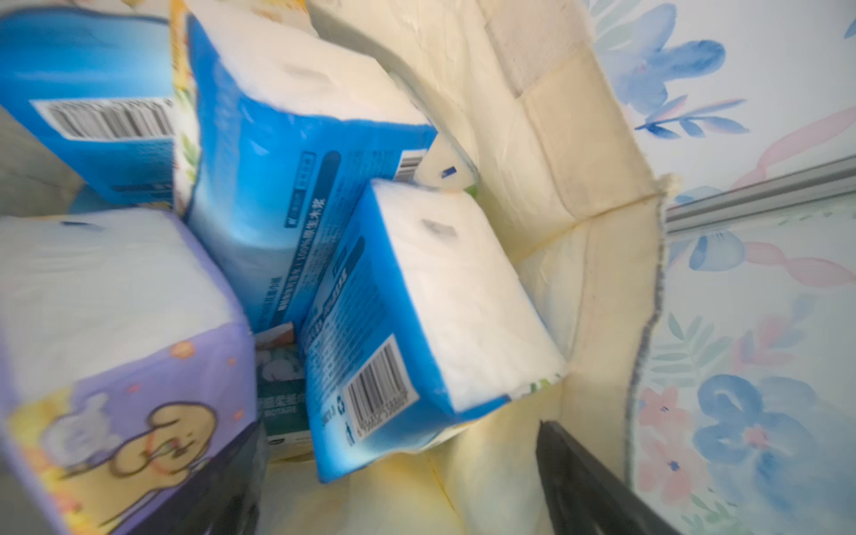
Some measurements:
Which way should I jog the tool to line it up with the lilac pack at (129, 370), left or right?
Relative to the end effector, the lilac pack at (129, 370) falls on the left.
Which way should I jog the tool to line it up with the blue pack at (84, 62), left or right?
Relative to the end effector, the blue pack at (84, 62) falls on the left.
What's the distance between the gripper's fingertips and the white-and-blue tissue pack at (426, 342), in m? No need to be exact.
The white-and-blue tissue pack at (426, 342) lies roughly 0.03 metres from the fingertips.
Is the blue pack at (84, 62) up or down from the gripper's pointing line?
To aim directly at the blue pack at (84, 62), the end effector must shift, in its own frame, up.
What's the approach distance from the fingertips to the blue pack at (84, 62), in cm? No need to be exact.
Measured along the approach axis, the fingertips are short of the blue pack at (84, 62) by 8 centimetres.
